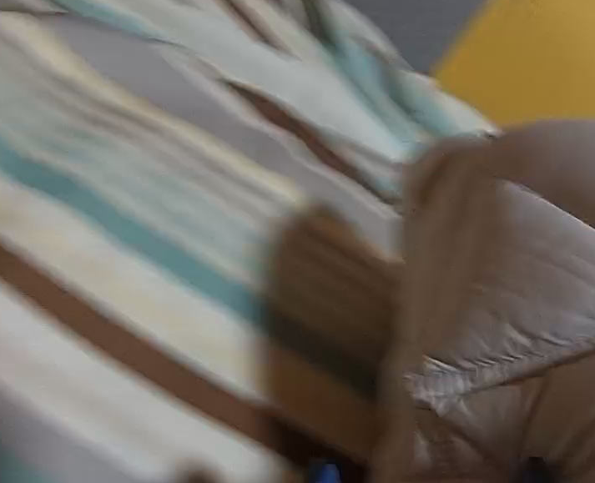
The spot at pixel [361, 54] appears at a camera distance of 72.9 cm.
In this image, the depth of the spot at pixel [469, 22] is roughly 75.5 cm.
The estimated distance from the spot at pixel [166, 307] to the spot at pixel [581, 1] is 86.9 cm.
Of the spot at pixel [421, 478] and the spot at pixel [166, 307], the lower depth value goes to the spot at pixel [421, 478].
From the camera's viewpoint, the farther of the spot at pixel [575, 8] and the spot at pixel [161, 88] is the spot at pixel [575, 8].
Along the camera's viewing axis, the spot at pixel [581, 1] is 72.2 cm out.
